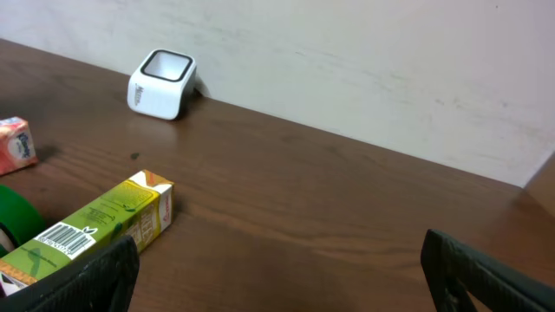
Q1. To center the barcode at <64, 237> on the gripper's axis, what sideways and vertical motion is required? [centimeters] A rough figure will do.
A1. 15 cm left, 6 cm down.

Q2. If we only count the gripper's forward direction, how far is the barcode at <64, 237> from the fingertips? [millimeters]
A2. 81 mm.

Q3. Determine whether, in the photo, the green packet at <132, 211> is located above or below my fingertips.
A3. Above.

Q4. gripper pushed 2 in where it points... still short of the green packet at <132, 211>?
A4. Yes.

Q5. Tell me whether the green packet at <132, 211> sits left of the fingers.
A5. Yes.

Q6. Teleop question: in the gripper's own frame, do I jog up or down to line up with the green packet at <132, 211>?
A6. Down.

